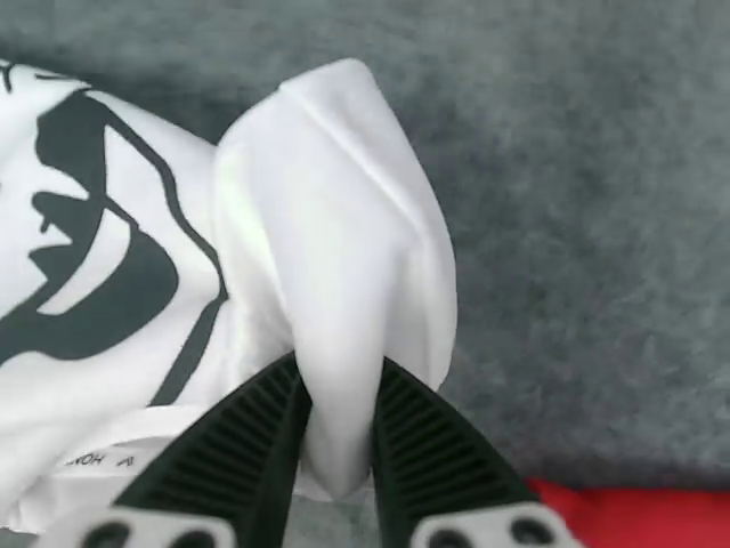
**is point <509, 264> further away than 0.1 m from cam
True or false?**
True.

**Distance of point <358, 497> from the lens? In metres, please. Roughly is fine. Leave out the unit.**
0.19

**I want to know how far point <486, 51> is from the camera. In metres, please. Roughly is fine. Leave out the unit.**
0.20

